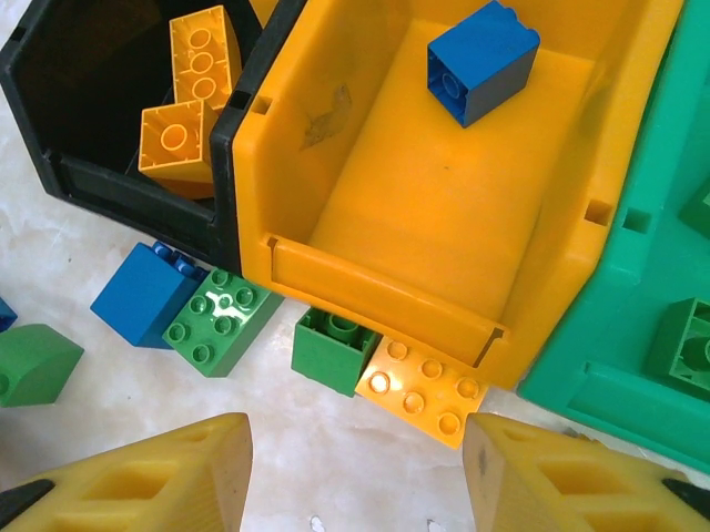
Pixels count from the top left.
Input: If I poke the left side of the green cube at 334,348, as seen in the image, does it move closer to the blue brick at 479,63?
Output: yes
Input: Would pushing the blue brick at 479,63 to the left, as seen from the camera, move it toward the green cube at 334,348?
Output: yes
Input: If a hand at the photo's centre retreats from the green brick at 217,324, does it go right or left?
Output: right
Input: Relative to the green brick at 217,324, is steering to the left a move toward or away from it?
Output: toward
